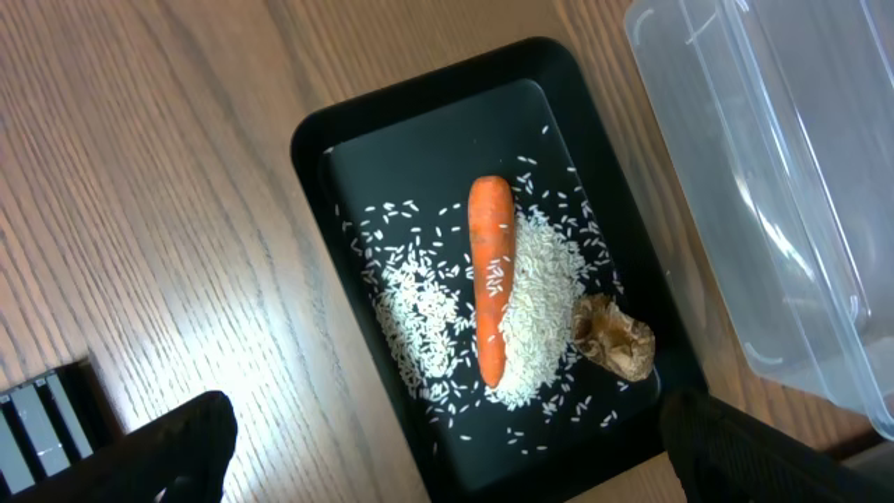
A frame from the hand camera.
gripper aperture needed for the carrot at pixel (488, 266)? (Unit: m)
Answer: 0.024 m.
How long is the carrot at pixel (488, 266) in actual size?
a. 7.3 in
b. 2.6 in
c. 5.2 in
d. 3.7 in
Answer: c
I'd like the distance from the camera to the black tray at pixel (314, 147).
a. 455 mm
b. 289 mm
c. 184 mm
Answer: b
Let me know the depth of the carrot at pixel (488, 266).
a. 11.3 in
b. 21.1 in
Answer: a
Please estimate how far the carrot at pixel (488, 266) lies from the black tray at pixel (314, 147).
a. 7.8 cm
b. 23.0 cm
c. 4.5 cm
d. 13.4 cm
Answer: d
